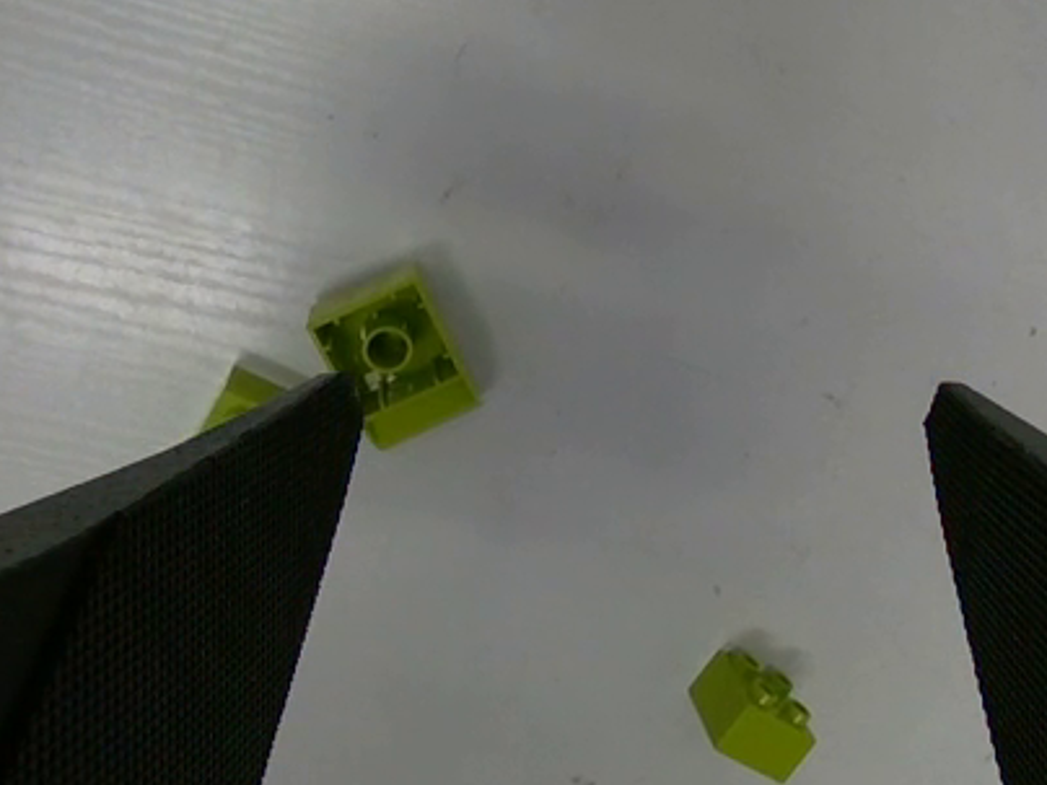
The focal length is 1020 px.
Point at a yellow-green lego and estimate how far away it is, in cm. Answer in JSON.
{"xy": [747, 708], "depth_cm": 32.5}
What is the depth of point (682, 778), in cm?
36.2
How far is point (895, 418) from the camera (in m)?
0.348
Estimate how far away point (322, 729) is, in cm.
31.9
